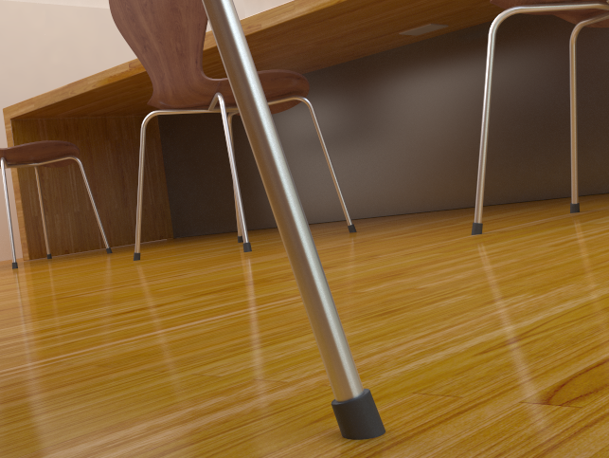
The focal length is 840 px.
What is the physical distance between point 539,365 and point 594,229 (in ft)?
2.76

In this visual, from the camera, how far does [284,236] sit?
1.10 ft

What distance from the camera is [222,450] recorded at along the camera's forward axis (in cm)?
34

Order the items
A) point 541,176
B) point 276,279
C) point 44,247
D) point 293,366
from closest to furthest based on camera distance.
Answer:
point 293,366 < point 276,279 < point 541,176 < point 44,247

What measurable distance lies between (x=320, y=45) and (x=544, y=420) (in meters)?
2.36

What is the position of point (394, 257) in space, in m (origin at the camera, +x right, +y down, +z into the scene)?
(0.12, 0.04, 1.18)

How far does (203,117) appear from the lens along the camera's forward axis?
353 centimetres

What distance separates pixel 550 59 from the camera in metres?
2.48

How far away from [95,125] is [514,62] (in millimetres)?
1774

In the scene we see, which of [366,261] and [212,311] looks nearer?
[212,311]

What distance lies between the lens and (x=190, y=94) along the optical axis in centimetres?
195

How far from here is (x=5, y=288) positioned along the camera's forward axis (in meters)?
1.61

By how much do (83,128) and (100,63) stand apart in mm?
890

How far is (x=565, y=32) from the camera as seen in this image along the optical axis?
2.44 meters

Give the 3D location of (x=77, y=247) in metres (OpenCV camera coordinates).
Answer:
(-0.93, 0.08, 3.38)

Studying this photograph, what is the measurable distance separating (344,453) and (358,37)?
7.65 feet

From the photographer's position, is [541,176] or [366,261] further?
[541,176]

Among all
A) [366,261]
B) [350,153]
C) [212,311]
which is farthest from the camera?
[350,153]

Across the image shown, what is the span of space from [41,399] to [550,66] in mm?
2251

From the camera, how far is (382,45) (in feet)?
9.06

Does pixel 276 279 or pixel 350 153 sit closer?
pixel 276 279

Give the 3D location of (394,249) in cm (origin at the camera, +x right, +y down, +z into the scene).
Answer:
(14, 3, 132)

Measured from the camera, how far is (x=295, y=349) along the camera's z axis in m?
0.55
